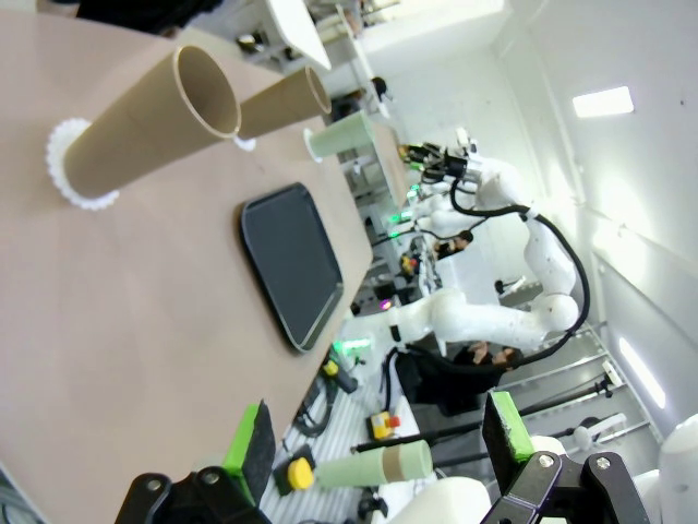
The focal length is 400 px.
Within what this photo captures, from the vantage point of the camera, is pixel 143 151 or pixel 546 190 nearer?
pixel 143 151

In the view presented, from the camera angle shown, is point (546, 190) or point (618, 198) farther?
point (546, 190)

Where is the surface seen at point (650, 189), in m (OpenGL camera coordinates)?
(2.227, 0.578, -2.290)

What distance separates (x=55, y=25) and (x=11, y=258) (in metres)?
0.271

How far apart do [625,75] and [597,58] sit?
14.53 inches

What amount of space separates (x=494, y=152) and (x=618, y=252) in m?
2.376

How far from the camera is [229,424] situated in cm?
42.4

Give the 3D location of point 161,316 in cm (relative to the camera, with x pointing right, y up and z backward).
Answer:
(-19.3, -5.0, -38.1)

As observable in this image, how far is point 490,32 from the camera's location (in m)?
3.746

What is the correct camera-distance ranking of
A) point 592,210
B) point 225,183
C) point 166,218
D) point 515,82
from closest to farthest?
point 166,218
point 225,183
point 592,210
point 515,82

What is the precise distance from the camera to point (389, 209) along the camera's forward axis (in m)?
2.713

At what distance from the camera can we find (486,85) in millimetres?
4621

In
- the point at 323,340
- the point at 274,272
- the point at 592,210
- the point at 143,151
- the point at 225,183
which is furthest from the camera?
the point at 592,210

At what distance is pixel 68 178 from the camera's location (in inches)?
11.56

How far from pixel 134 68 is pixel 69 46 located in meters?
0.112

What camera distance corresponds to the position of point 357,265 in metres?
1.097

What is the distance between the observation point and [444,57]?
14.405ft

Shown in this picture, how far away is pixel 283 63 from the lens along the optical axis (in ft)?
12.423

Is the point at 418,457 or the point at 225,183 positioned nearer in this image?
the point at 225,183

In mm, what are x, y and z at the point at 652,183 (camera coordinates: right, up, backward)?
(2214, 610, -2245)

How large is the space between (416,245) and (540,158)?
2.655m

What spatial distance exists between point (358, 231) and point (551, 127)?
3.712 meters

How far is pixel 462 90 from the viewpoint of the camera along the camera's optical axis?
15.473 feet
